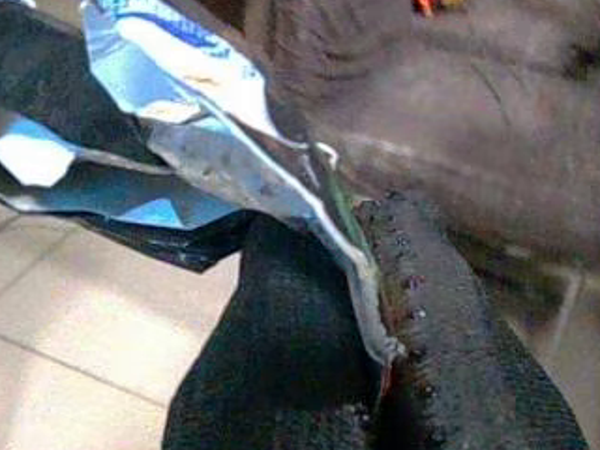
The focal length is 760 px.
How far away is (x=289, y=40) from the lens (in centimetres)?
94.8

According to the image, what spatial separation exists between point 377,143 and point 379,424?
36.33 inches

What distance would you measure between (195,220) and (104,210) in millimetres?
13

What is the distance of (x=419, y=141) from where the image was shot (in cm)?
98.2

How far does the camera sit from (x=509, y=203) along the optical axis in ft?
2.996

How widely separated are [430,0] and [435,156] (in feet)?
1.615

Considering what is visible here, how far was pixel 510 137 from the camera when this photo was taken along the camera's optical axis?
1.004 m

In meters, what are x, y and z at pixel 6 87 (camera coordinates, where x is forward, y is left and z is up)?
(0.097, 0.038, 0.018)

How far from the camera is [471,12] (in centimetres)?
137.1

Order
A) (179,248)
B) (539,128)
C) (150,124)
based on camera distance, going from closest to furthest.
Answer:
(150,124)
(179,248)
(539,128)

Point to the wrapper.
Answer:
(96, 87)

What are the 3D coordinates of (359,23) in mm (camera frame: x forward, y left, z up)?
(1065, -84, 288)

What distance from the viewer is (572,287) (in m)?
0.957

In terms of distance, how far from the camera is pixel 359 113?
1030 mm

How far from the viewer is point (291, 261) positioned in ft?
0.231

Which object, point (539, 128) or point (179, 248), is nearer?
point (179, 248)

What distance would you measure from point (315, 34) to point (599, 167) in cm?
39.3

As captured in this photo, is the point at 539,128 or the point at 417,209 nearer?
the point at 417,209
